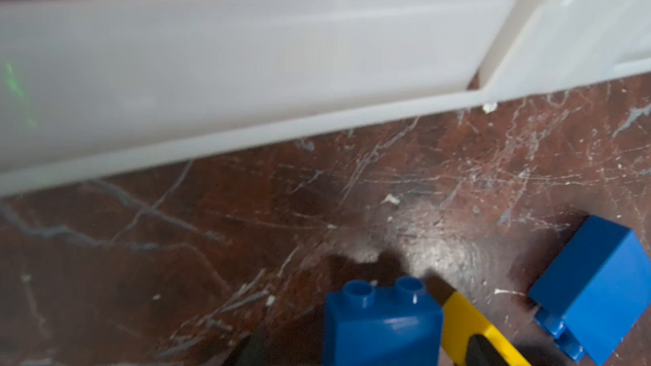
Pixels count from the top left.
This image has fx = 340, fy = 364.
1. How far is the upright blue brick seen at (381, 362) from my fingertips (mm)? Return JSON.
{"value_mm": 6}
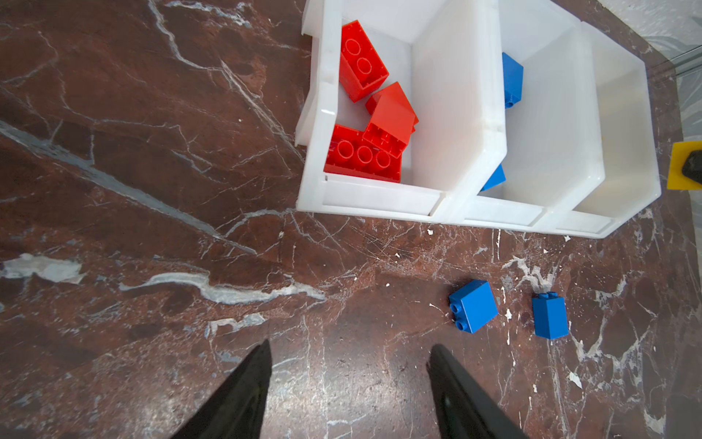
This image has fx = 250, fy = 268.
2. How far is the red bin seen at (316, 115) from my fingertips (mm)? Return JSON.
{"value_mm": 104}
